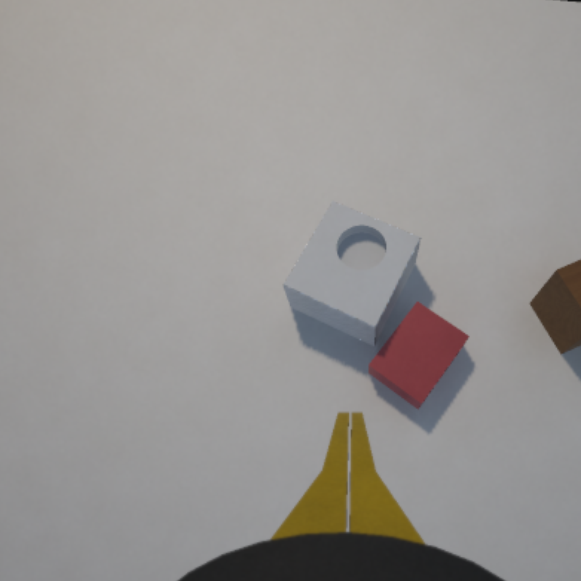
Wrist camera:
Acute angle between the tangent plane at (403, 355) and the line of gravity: 90 deg
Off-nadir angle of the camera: 24 deg
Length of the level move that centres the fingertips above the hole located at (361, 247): 121 mm
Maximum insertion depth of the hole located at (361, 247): 9 mm
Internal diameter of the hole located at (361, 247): 29 mm
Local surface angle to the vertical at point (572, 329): 0 deg
